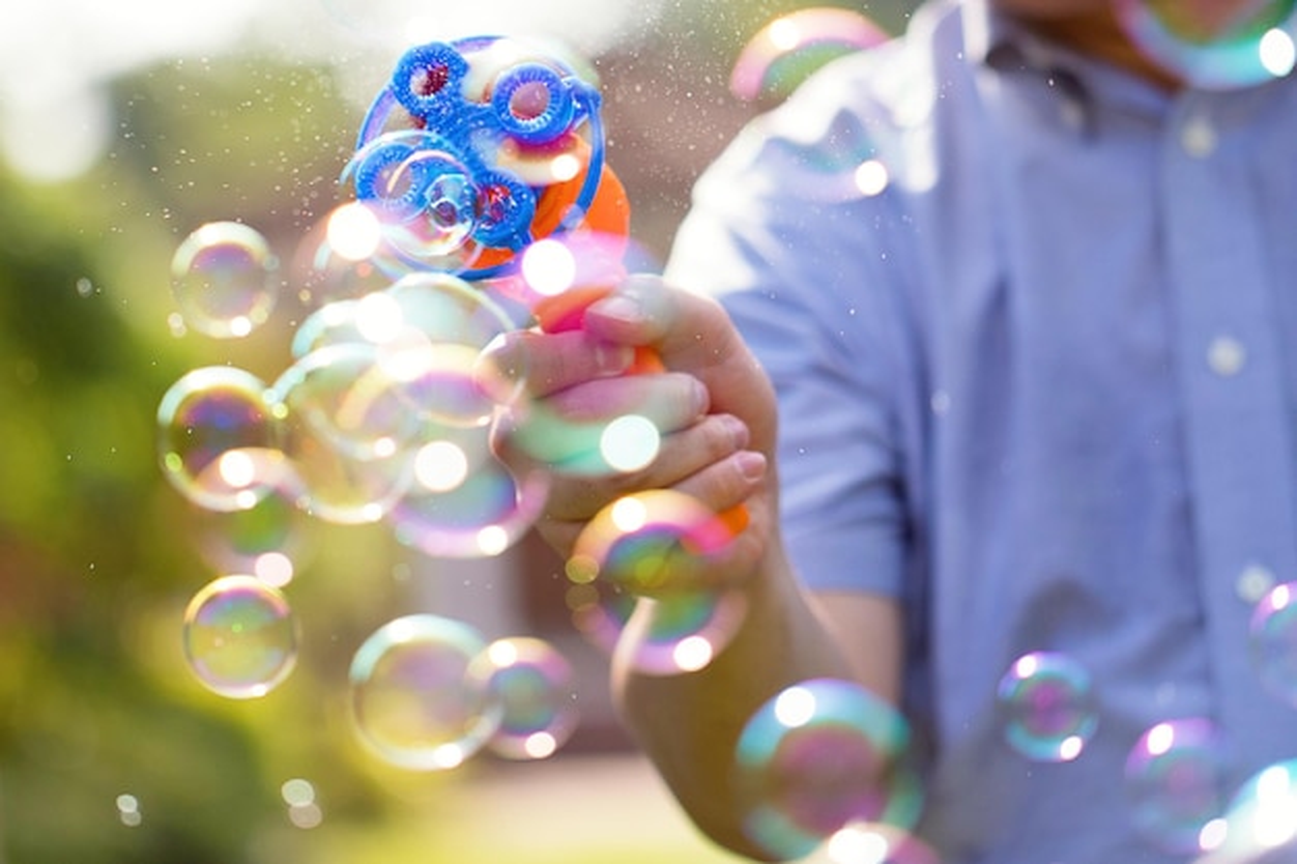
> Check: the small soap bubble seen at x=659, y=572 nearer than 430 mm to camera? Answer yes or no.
No.
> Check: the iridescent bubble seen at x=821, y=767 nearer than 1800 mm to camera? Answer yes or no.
Yes.
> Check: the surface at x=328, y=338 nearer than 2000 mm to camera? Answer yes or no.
Yes.
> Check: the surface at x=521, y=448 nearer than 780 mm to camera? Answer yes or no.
No.
